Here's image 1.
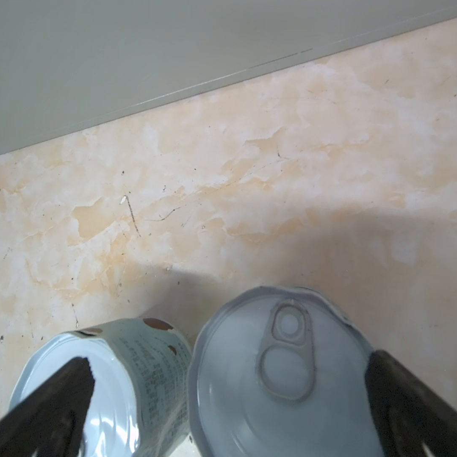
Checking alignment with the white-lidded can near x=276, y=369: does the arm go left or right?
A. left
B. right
B.
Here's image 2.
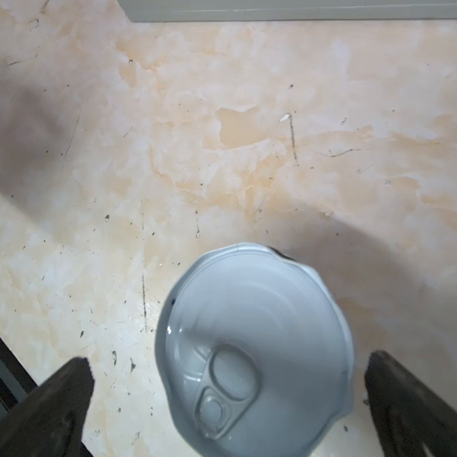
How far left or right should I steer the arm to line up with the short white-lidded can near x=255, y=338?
0.5 in to the right
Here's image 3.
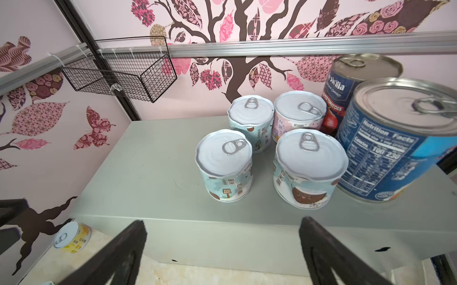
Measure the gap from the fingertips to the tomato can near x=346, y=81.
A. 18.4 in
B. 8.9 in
B.
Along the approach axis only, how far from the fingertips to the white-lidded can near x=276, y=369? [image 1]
0.3 in
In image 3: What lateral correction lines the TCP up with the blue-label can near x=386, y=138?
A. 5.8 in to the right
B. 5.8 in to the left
A.
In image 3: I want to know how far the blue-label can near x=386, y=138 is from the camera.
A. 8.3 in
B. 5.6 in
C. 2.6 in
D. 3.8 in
B.
